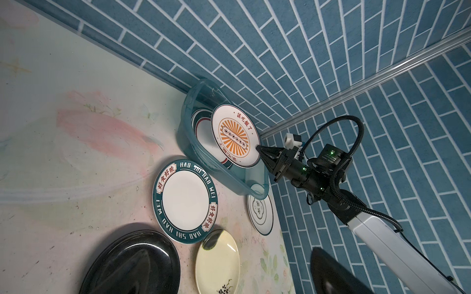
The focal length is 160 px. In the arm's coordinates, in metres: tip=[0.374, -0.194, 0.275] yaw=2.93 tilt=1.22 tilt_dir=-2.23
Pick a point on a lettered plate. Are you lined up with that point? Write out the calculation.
Lettered plate: pixel (184, 192)
Going straight down, the gripper lands at: (91, 264)
Error right in the image ≈ 0.141 m
Error up in the image ≈ 0.142 m
Image right, in the arm's axes = (cos(yaw), sin(yaw)) = (cos(2.93), sin(2.93)) = (-0.978, 0.210)
Image up, in the arm's axes = (-sin(yaw), cos(yaw)) = (-0.210, -0.978)
Move = error right × image right + error up × image up = 0.141 × (-0.978, 0.210) + 0.142 × (-0.210, -0.978) = (-0.168, -0.109) m
Goal = tip + move = (0.374, -0.194) + (-0.168, -0.109) = (0.206, -0.303) m
Length of the move = √((-0.168)² + (-0.109)²) = 0.200 m
Lined up (within 0.02 m)? 0.200 ≥ 0.02, so no
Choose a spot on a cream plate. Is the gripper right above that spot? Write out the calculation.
Cream plate: pixel (218, 259)
Going straight down, the gripper lands at: (91, 264)
Error right in the image ≈ 0.268 m
Error up in the image ≈ 0.010 m
Image right, in the arm's axes = (cos(yaw), sin(yaw)) = (cos(2.93), sin(2.93)) = (-0.978, 0.210)
Image up, in the arm's axes = (-sin(yaw), cos(yaw)) = (-0.210, -0.978)
Move = error right × image right + error up × image up = 0.268 × (-0.978, 0.210) + 0.010 × (-0.210, -0.978) = (-0.264, 0.046) m
Goal = tip + move = (0.374, -0.194) + (-0.264, 0.046) = (0.110, -0.148) m
Length of the move = √((-0.264)² + 0.046²) = 0.268 m
Lined up (within 0.02 m)? 0.268 ≥ 0.02, so no
